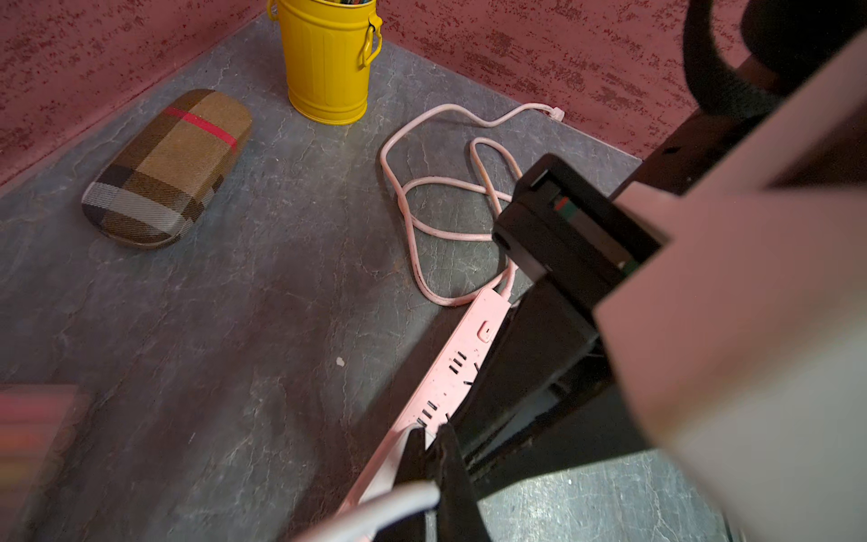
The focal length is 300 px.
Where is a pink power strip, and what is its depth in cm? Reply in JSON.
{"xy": [444, 388], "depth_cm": 22.1}
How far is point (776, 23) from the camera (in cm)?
7.7
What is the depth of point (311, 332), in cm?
24.3
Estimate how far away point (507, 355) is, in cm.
9.2
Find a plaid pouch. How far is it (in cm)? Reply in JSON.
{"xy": [146, 200], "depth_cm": 22.5}
